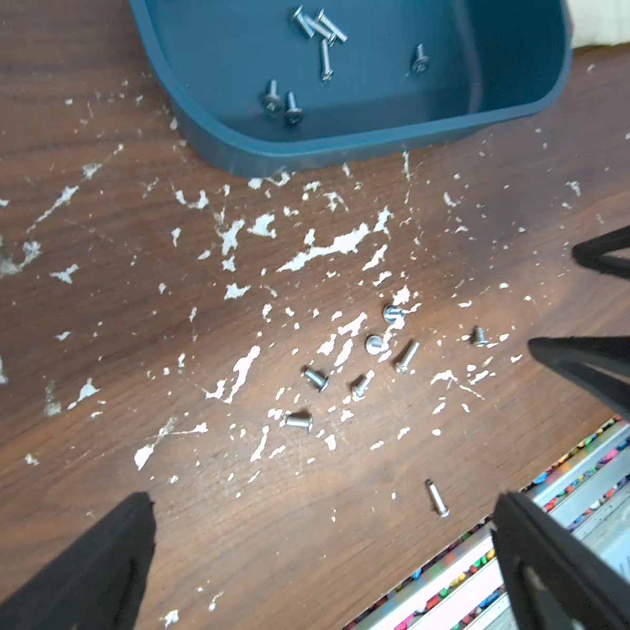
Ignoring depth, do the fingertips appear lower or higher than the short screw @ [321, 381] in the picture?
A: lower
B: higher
A
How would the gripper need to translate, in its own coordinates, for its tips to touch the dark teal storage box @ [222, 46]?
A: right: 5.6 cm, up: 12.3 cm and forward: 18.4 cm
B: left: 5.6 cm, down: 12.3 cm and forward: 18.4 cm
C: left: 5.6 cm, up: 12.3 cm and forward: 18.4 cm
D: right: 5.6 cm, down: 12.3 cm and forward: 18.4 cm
C
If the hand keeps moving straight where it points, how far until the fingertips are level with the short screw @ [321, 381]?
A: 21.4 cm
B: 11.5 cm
B
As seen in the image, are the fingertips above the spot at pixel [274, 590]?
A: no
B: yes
B
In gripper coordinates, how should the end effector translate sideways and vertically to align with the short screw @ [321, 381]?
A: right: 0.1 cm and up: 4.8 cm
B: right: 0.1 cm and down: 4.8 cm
B
